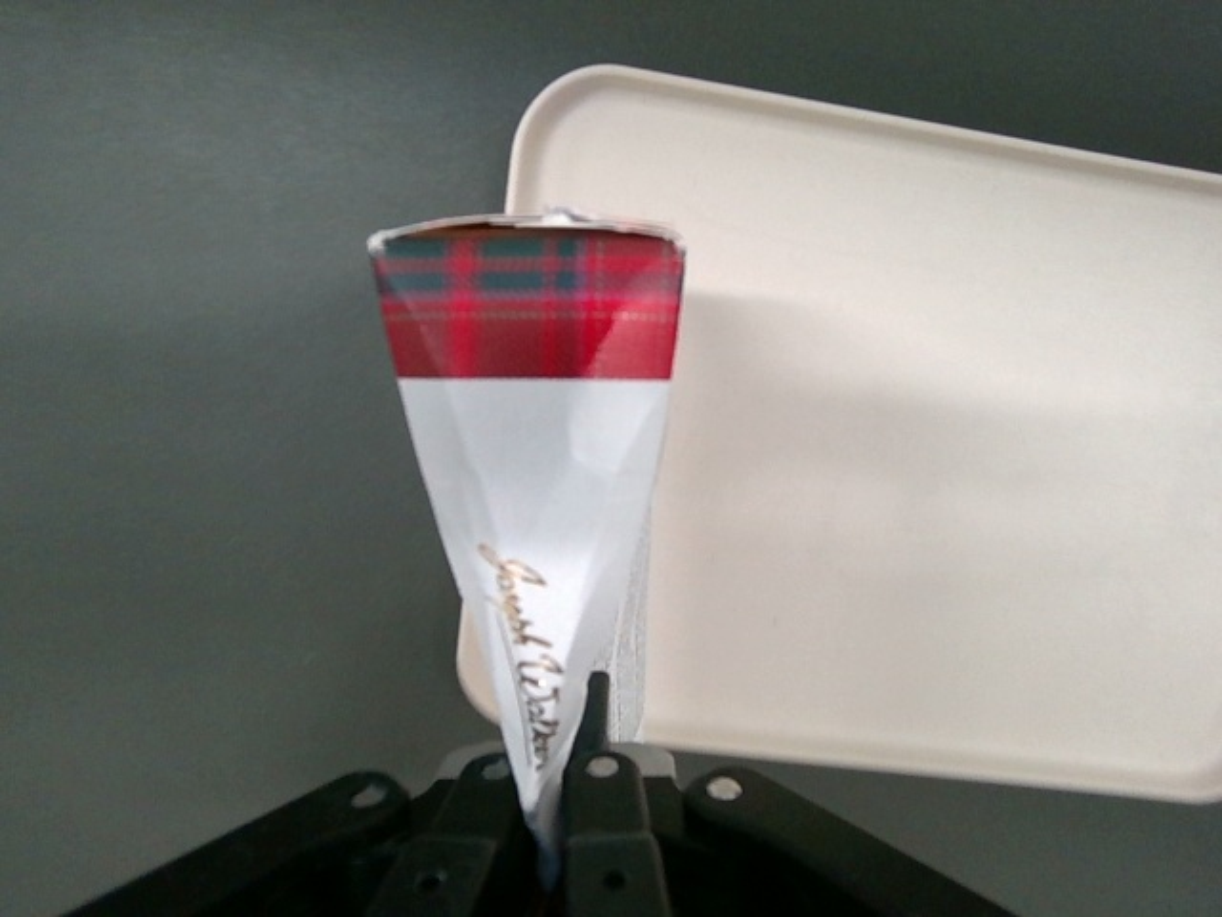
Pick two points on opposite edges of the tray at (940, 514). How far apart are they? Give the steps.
Actual span ≈ 27.2 cm
Opposite edges: (837, 763), (901, 118)
Span in pixels = √((901 - 837)² + (763 - 118)²) = 648 px
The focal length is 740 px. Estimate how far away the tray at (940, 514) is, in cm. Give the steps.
Distance from the camera = focal length · actual span / span in pixels = 740 · 27.2 / 648 = 31.1 cm
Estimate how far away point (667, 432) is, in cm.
29.6
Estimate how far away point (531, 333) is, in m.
0.110
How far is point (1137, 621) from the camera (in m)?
0.330
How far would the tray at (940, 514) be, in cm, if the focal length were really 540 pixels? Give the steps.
Distance from the camera = focal length · actual span / span in pixels = 540 · 27.2 / 648 = 22.7 cm
